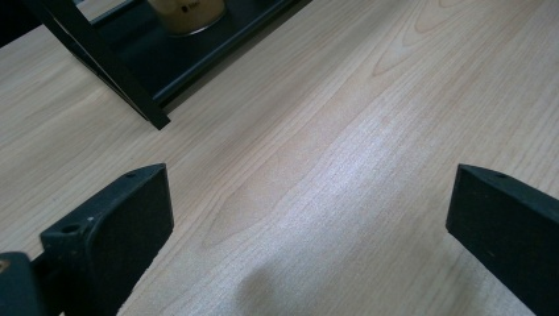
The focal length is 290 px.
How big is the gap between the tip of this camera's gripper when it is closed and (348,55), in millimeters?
52

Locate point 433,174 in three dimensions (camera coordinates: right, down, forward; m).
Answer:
(0.039, 0.004, 0.073)

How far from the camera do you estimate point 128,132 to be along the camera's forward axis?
12.3 cm

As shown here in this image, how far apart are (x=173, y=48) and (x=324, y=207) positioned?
116mm

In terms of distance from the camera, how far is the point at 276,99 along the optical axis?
0.109 m

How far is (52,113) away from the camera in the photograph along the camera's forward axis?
6.12 inches

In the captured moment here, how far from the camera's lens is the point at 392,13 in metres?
0.126

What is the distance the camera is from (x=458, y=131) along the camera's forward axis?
7.9 cm

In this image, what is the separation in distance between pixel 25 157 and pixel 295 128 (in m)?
0.131

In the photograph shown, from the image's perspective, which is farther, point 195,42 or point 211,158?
point 195,42

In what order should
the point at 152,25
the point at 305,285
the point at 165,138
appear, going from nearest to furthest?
1. the point at 305,285
2. the point at 165,138
3. the point at 152,25

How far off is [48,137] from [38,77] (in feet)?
0.301

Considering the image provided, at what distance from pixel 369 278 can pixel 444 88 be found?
0.065 metres

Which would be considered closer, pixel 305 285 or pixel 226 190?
pixel 305 285

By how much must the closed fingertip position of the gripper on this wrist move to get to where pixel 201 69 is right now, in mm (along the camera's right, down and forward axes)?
(-43, -45, 7)

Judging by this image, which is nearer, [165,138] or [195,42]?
[165,138]

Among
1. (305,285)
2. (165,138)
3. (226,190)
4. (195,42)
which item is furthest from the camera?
(195,42)

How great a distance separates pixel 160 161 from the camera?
0.344 ft

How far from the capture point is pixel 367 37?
119mm

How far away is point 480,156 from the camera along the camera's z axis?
73 millimetres

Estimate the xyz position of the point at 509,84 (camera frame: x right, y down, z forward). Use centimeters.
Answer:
(6.8, -2.2, 8.4)

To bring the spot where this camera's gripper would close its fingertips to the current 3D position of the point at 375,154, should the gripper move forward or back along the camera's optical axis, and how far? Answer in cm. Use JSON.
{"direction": "back", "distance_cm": 3.2}

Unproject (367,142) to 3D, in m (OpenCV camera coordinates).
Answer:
(0.026, -0.005, 0.085)

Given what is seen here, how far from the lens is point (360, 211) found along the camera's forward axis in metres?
0.072

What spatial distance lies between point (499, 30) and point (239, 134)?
99 mm

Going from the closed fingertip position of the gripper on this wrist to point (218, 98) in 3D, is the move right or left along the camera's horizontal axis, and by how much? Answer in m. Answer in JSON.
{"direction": "left", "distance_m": 0.035}

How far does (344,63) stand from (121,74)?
0.081 m
